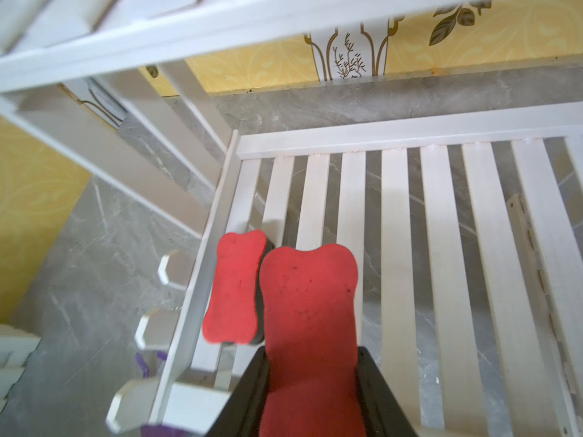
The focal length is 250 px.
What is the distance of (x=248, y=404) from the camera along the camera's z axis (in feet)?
0.218

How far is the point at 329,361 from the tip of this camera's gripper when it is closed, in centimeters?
1.7

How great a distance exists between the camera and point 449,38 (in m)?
0.368

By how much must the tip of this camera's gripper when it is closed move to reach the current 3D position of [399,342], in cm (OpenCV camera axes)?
(5.5, 1.6, 4.3)

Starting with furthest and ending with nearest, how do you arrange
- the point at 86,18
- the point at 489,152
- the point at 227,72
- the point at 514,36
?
the point at 227,72 > the point at 514,36 > the point at 489,152 > the point at 86,18

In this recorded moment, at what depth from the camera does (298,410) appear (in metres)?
0.076

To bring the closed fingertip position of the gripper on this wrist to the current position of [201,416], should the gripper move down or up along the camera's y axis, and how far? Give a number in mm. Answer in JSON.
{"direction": "down", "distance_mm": 55}

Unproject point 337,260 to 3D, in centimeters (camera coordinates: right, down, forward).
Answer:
(1.8, 1.5, 9.3)

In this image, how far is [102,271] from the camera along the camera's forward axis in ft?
1.320

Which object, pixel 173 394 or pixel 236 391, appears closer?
pixel 236 391

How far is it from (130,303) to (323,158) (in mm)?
338

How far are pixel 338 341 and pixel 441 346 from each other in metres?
0.089

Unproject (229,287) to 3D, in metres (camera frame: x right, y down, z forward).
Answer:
(-0.040, 0.042, 0.163)

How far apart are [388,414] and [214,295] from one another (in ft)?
0.418

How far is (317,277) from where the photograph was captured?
9.1 centimetres

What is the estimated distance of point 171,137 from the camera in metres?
0.173

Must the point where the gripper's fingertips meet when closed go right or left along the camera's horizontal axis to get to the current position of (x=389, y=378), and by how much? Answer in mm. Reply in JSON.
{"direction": "right", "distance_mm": 47}

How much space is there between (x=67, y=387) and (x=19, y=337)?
110 millimetres

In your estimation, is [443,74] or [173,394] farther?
[443,74]

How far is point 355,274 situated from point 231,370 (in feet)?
0.396

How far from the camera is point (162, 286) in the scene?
36.0 centimetres

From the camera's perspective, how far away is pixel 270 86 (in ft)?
1.654

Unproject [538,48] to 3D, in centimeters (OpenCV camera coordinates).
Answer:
(37.7, -24.2, 35.0)

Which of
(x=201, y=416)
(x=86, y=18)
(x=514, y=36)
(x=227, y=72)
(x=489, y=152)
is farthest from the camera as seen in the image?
(x=227, y=72)

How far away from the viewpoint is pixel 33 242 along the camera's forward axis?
19.49 inches

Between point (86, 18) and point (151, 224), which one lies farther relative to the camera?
point (151, 224)
